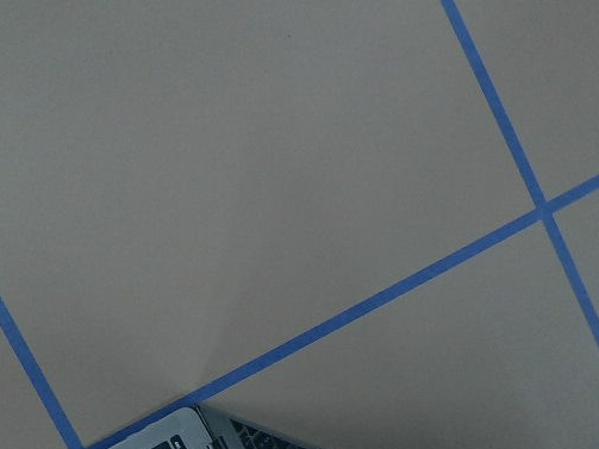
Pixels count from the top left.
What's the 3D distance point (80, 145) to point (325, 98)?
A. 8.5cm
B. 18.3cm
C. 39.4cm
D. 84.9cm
B
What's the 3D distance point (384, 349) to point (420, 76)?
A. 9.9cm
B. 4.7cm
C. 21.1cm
C
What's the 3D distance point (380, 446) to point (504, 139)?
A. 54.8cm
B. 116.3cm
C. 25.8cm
C
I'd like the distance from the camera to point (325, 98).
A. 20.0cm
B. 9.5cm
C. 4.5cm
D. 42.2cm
D
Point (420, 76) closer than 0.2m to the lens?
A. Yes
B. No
B
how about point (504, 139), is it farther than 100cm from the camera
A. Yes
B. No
B
